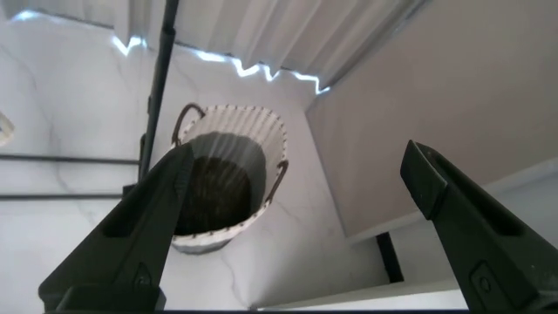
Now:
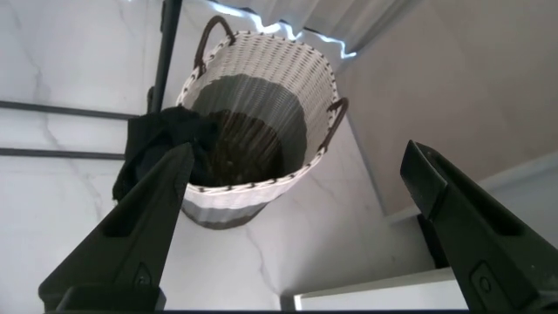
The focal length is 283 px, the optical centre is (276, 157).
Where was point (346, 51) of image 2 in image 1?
[320, 87]
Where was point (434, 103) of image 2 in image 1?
[383, 143]
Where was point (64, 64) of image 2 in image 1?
[71, 119]
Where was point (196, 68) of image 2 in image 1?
[173, 142]
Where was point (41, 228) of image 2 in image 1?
[55, 258]
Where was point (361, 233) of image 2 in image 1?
[323, 253]
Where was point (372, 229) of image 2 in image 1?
[333, 249]
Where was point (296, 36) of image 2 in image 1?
[273, 76]
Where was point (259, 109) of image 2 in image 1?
[231, 155]
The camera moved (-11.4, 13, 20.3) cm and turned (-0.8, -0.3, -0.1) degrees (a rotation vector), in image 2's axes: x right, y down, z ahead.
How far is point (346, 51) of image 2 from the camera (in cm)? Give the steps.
Match in image 1: (320, 87)
Lens distortion: small
With the camera's turn undone = (320, 87) rotated by (0.8, 0.3, 0.1) degrees = (322, 83)
Parallax in y = 83 − 51 = 32 px
Pixels from centre = 83 − 157 = -74 px
Depth = (focal length × move down − pixels from centre × move ahead) ÷ parallax = (283 × 13 − (-74) × 20.3) ÷ 32 = (3679 − (-1502.2)) ÷ 32 = 5181.2 ÷ 32 = 161.9 cm
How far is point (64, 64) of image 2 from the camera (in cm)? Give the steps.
Match in image 1: (71, 119)
Lens distortion: small
With the camera's turn undone = (71, 119) rotated by (0.8, 0.3, 0.1) degrees = (73, 115)
Parallax in y = 115 − 64 = 51 px
Pixels from centre = 115 − 157 = -42 px
Depth = (focal length × move down − pixels from centre × move ahead) ÷ parallax = (283 × 13 − (-42) × 20.3) ÷ 51 = (3679 − (-852.6)) ÷ 51 = 4531.6 ÷ 51 = 88.9 cm
